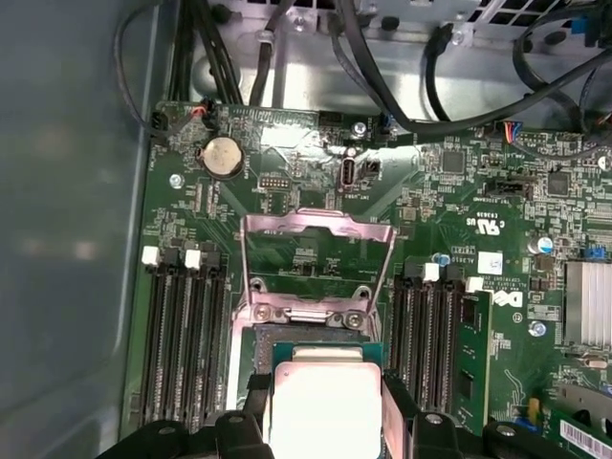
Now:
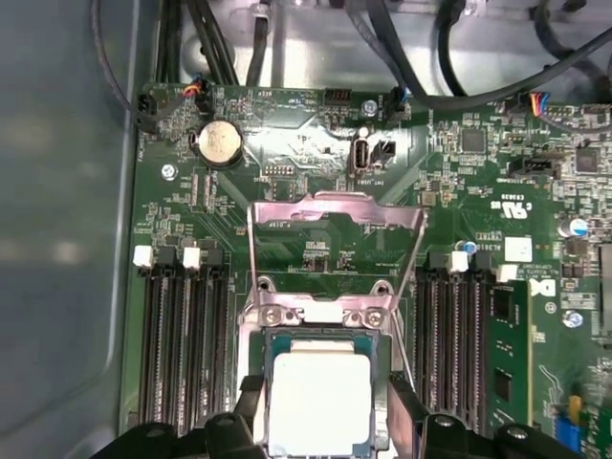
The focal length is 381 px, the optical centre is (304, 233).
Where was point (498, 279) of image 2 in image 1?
[467, 290]
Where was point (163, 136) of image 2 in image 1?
[172, 148]
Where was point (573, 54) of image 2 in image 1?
[546, 86]
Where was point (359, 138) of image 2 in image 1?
[347, 157]
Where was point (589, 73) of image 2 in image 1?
[563, 103]
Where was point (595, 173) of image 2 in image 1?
[565, 196]
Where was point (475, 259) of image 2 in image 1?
[446, 271]
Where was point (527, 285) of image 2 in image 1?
[490, 296]
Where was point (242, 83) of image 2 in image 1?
[246, 101]
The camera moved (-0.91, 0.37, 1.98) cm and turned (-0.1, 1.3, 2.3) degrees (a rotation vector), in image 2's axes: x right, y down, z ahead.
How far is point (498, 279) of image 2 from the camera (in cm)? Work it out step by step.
Match in image 1: (467, 290)
Lens distortion: small
Corrected for the turn = (467, 290) rotated by (0.1, -1.3, -2.3) degrees = (459, 282)
Disparity in x = 459 - 498 = -39 px
Pixels from centre = 459 - 304 = 155 px
Depth = (focal length · move right - pixels from centre · move ahead) / disparity = (381 · (-0.91) - 155 · 1.98) / (-39) = (-346.71 - 306.9) / (-39) = -653.61 / (-39) = 16.8 cm
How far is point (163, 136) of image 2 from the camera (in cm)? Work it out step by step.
Match in image 1: (172, 148)
Lens distortion: small
Corrected for the turn = (172, 148) rotated by (0.1, -1.3, -2.3) degrees = (159, 152)
Disparity in y = 152 - 136 = 16 px
Pixels from centre = 152 - 233 = -81 px
Depth = (focal length · move down - pixels from centre · move ahead) / disparity = (381 · 0.37 - (-81) · 1.98) / 16 = (140.97 - (-160.38)) / 16 = 301.35 / 16 = 18.8 cm
